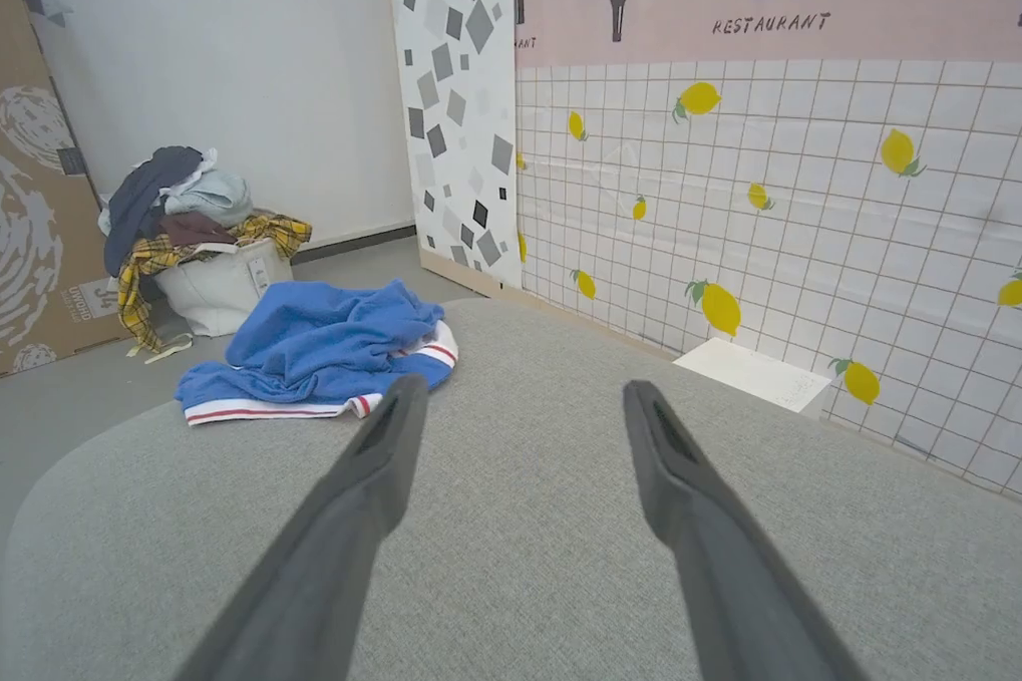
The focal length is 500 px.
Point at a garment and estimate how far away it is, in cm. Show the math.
Pixel: (322, 352)
Endpoints: (224, 354), (454, 342)
Span in the image = √((454 − 224)² + (354 − 342)²) = 230 px
True span ≈ 21.3 cm
Depth = focal length × true span / span in the image = 500 × 21.3 / 230 = 46.3 cm
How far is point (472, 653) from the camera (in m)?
0.236
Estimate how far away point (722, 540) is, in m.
0.070
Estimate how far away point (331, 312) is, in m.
0.466
